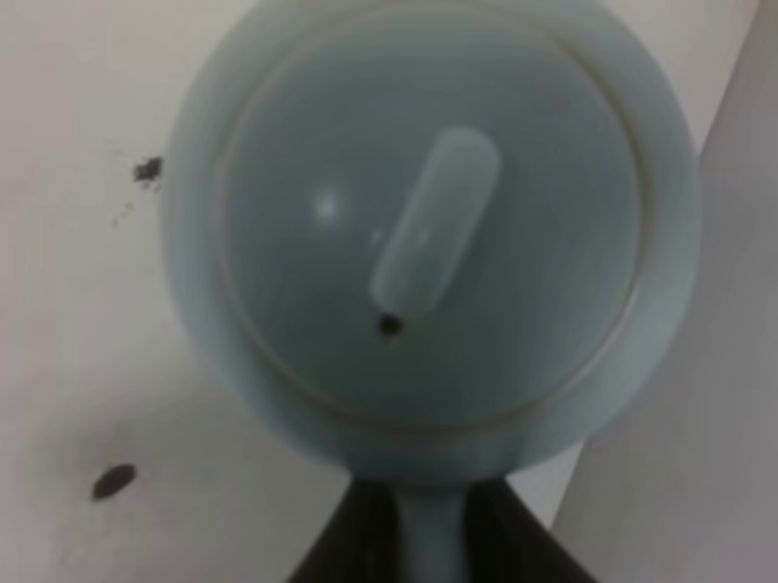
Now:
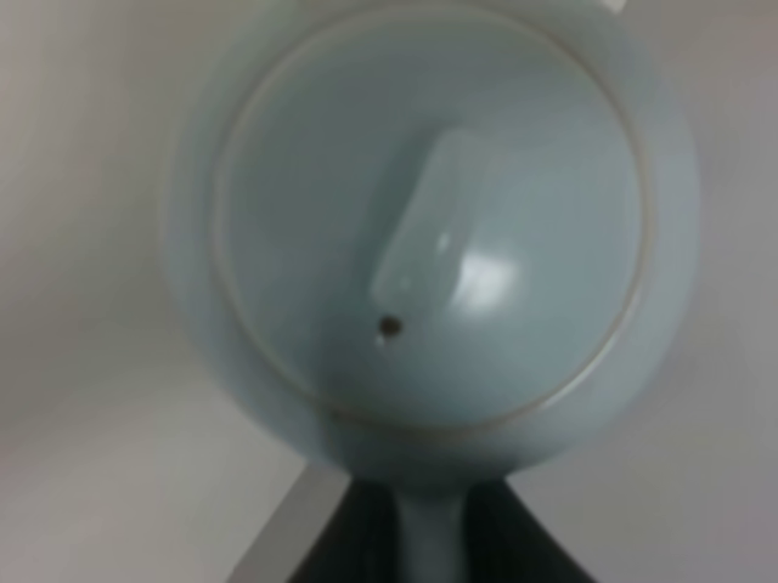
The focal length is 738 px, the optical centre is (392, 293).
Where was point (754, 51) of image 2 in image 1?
out of view
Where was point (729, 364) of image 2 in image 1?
out of view
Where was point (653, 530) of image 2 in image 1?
out of view
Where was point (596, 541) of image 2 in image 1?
out of view
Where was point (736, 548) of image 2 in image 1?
out of view
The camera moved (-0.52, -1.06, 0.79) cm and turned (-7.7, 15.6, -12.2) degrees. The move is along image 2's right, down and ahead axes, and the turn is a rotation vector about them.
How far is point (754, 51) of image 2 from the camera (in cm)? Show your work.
Same point in image 1: out of view, so can't triangulate
Depth ≈ 26.1 cm
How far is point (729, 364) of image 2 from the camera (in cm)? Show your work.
Same point in image 1: out of view, so can't triangulate
Depth ≈ 26.5 cm
